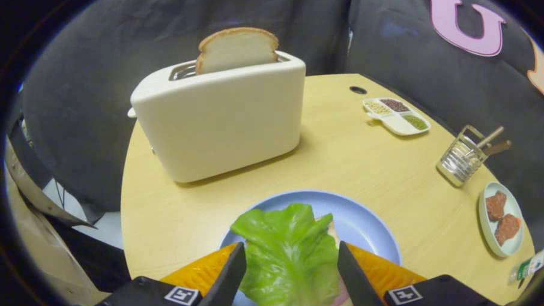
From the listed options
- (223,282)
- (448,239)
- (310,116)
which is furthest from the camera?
(310,116)

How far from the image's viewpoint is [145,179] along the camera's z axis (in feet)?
0.936

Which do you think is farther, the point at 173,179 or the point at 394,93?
the point at 394,93

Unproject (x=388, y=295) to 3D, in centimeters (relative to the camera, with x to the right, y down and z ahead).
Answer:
(4.8, 7.0, 5.1)

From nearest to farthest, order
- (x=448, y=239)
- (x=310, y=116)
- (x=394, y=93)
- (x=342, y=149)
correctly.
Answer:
(x=448, y=239) → (x=342, y=149) → (x=310, y=116) → (x=394, y=93)

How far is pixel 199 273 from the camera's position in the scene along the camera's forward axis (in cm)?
8.7

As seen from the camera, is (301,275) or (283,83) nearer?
(301,275)

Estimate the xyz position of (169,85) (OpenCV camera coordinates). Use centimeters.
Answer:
(-10.5, -8.0, 16.9)

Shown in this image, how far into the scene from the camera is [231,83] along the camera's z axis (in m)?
0.185

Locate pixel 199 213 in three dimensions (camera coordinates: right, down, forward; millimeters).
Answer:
(-100, 90, 240)

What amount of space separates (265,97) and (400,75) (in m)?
0.601

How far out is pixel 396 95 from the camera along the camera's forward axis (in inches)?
21.05

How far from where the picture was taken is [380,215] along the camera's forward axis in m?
0.230

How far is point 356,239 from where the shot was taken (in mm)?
191

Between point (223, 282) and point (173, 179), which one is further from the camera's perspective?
point (173, 179)

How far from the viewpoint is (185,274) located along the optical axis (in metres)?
0.084

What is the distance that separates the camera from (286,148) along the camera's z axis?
30.3cm

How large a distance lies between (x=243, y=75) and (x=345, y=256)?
203mm

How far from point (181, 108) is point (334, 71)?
75.8cm

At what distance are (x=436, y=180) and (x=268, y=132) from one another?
0.316 meters

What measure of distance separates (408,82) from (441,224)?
560mm

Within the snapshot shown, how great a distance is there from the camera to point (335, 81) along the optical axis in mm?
571

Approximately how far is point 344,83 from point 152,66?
2.134 ft
